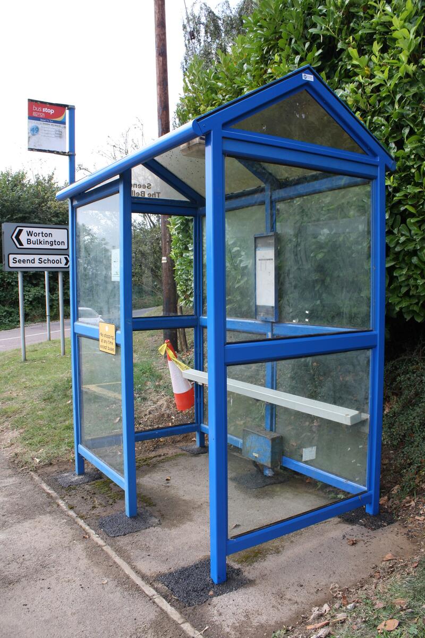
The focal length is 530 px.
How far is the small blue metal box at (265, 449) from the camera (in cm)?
378.5
